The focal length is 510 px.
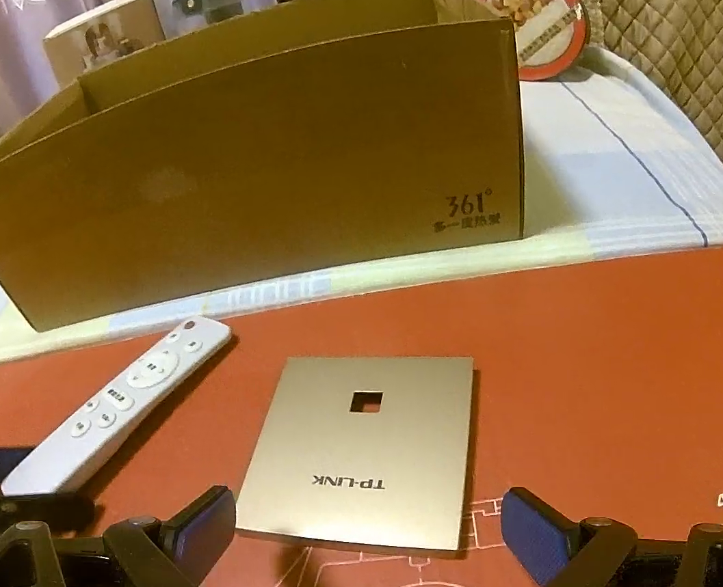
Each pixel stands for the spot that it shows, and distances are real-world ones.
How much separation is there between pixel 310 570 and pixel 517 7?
0.516 m

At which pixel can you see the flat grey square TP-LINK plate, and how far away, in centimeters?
[370, 447], 18.8 centimeters

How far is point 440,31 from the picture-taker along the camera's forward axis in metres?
0.202

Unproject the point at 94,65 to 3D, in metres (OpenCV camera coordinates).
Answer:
(-0.285, -0.258, 0.461)

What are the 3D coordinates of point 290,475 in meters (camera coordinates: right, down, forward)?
(-0.027, 0.069, 0.184)

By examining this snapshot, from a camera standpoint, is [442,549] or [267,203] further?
[267,203]

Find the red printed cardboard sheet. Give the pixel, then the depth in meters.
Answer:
(643,378), 0.193 meters

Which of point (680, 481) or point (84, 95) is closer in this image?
point (680, 481)

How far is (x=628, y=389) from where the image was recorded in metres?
0.191

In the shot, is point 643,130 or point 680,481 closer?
point 680,481

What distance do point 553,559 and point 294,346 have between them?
178 mm

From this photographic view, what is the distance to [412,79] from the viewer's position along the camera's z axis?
0.218 m

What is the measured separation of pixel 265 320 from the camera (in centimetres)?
27.1

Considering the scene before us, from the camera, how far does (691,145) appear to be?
1.121 ft

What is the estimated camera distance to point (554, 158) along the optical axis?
34.7 centimetres

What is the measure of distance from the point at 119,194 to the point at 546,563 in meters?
0.254

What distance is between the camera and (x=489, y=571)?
147 mm

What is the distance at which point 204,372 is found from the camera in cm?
25.1

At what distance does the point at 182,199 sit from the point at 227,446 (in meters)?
0.129
